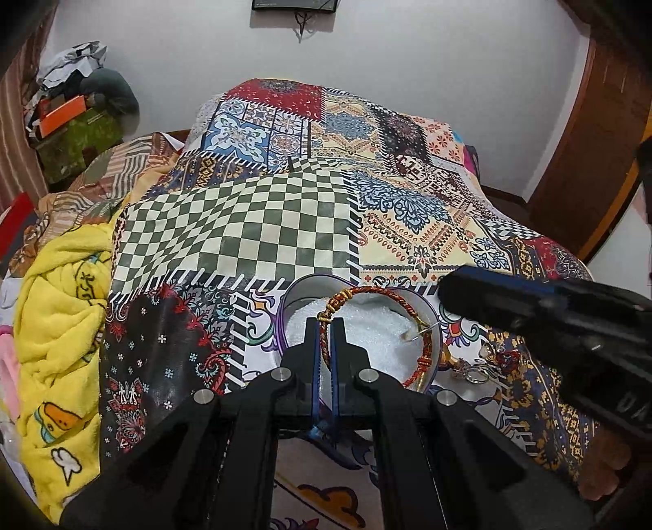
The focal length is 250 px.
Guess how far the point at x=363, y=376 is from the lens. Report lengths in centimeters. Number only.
8
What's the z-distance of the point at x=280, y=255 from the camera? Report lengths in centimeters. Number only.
19
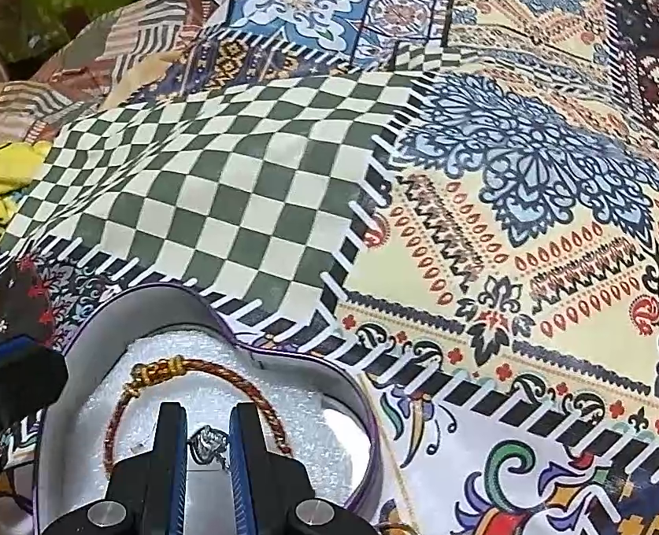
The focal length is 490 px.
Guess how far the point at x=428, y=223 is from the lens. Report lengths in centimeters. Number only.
18
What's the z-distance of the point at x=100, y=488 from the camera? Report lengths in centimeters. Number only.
12
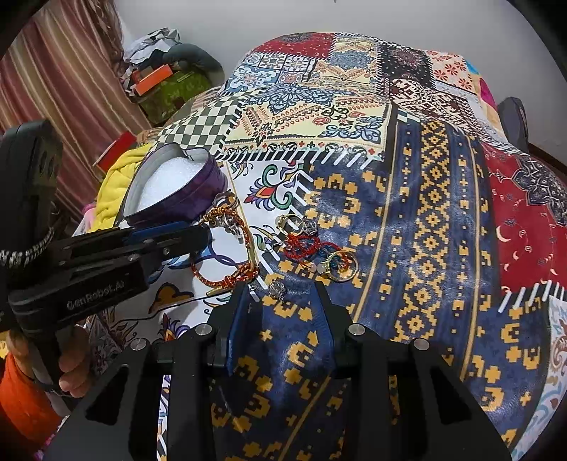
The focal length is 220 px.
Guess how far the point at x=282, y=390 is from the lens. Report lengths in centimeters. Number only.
9
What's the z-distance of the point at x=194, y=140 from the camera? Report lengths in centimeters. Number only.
25
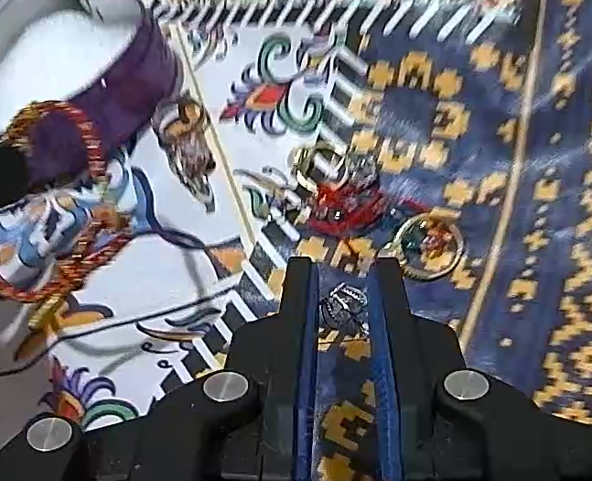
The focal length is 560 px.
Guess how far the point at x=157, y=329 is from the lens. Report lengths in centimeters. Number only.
17
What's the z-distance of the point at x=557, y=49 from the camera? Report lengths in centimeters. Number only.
17
